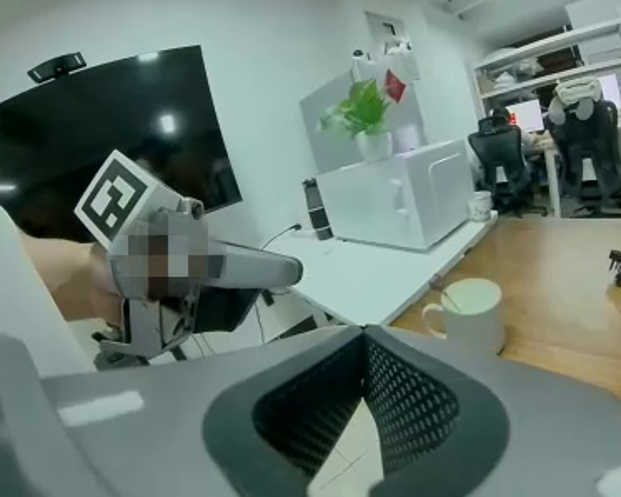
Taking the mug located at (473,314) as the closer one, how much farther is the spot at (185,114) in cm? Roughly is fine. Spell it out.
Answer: Sixty-four centimetres.
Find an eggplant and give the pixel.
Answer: No eggplant in this image.
